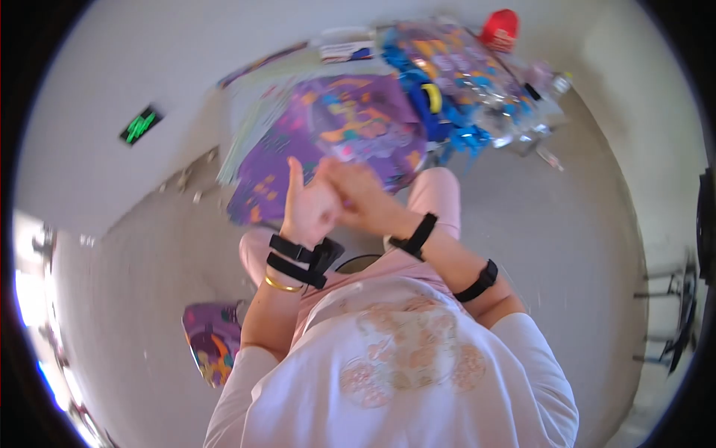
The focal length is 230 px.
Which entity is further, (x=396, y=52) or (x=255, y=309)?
(x=396, y=52)

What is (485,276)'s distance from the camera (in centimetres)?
30.2

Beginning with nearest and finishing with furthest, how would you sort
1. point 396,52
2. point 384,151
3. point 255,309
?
point 255,309 < point 384,151 < point 396,52

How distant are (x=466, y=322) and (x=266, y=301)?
10.99 inches

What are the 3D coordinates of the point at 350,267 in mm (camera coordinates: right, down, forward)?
(-44, 115, 649)

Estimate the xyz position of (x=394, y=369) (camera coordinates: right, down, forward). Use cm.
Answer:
(2.6, 13.1, 18.0)

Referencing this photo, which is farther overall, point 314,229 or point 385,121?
point 385,121

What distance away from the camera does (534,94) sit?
0.763 meters

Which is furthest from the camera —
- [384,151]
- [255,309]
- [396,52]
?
[396,52]

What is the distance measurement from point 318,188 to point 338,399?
0.936 feet

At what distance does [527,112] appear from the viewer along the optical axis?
64.2 cm

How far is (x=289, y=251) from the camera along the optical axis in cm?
33.0

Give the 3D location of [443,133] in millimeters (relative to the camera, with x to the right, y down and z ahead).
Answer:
(258, -310, 690)

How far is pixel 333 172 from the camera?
36.5 centimetres

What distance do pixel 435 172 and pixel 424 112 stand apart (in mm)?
219

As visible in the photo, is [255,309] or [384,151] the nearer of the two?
[255,309]

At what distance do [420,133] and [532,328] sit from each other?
2.107 ft

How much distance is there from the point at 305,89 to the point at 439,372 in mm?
871

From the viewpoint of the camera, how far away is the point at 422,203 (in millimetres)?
577

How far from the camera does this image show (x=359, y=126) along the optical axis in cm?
69.9

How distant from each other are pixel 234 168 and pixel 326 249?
0.574 metres

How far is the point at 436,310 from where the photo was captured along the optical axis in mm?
227

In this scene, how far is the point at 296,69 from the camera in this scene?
78.3 centimetres
